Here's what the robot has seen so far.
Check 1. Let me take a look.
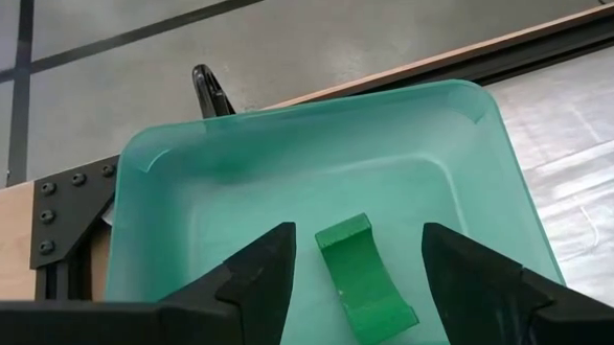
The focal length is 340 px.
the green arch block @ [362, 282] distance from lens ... 18 cm
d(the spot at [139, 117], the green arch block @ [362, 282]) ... 141 cm
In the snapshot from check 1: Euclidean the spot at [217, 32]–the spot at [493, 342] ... 161 cm
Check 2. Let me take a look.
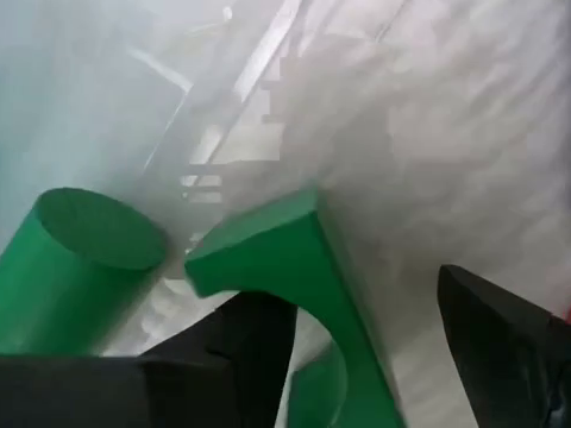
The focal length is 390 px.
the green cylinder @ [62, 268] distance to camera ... 8 cm
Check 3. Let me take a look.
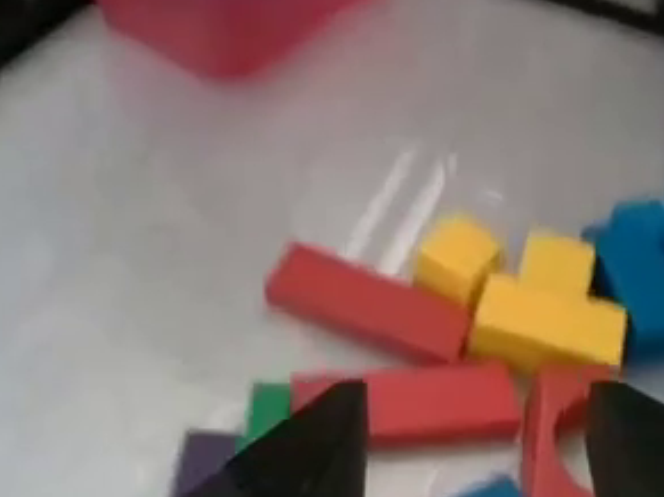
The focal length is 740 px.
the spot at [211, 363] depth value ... 32 cm
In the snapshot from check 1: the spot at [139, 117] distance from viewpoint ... 137 cm
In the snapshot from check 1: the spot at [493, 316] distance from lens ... 6 cm
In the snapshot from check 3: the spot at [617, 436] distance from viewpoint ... 9 cm
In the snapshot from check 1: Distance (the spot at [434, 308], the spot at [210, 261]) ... 14 cm
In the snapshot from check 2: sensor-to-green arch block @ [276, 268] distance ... 8 cm
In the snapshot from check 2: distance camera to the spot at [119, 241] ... 9 cm
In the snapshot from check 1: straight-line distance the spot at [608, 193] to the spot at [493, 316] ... 20 cm
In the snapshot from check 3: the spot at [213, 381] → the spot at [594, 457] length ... 23 cm
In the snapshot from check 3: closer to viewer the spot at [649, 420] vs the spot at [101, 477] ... the spot at [649, 420]
